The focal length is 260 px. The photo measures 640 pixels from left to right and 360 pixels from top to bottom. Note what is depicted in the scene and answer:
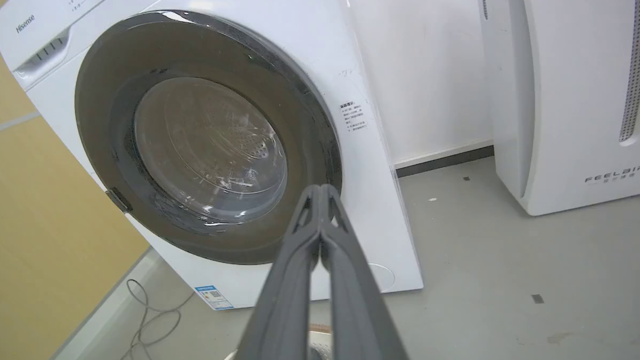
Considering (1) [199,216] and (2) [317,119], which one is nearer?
(2) [317,119]

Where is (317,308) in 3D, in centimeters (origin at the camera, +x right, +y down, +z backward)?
(-0.6, 33.1, -67.4)

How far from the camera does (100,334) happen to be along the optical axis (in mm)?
944

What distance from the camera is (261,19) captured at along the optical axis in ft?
1.146

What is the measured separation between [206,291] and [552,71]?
0.934 metres

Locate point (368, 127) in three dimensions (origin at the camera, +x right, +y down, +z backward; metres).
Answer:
(0.075, -0.083, -0.406)

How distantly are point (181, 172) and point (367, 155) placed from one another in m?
0.391

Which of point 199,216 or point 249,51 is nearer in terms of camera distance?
point 249,51

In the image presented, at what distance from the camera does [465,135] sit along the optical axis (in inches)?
35.46

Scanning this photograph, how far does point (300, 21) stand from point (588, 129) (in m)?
0.596

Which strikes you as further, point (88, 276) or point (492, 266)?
point (88, 276)

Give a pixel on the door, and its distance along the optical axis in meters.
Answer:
(103, 127), 0.447 meters

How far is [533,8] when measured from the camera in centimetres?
41.7

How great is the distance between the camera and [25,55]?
17.52 inches

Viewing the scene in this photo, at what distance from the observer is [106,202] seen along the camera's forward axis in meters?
1.066

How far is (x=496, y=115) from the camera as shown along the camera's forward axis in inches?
26.74

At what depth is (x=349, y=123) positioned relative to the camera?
1.333 ft

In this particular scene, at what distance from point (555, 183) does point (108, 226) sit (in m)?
1.511
